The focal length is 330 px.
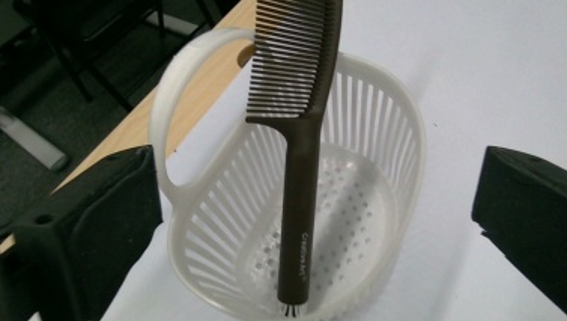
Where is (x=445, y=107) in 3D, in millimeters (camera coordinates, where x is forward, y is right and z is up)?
(262, 134, 43)

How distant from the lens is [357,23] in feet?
1.101

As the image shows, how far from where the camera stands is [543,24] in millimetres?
292

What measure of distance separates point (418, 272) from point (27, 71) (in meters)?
1.852

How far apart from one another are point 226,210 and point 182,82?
8.1cm

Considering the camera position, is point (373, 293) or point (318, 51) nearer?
point (318, 51)

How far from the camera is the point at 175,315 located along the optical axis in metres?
0.214

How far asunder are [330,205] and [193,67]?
5.52 inches

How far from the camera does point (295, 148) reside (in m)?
0.160

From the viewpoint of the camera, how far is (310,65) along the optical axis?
15.9 centimetres

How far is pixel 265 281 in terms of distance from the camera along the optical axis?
209 mm

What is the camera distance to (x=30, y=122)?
4.266 feet

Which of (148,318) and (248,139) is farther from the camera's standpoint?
(148,318)

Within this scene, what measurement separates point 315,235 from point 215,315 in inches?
3.19

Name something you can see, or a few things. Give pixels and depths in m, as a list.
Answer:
- basket [357, 216]: 0.221 m
- comb [298, 127]: 0.159 m

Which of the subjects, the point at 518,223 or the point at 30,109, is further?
the point at 30,109

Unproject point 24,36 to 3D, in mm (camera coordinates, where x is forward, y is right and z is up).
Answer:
(1537, -1210, 578)

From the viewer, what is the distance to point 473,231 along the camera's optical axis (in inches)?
8.17
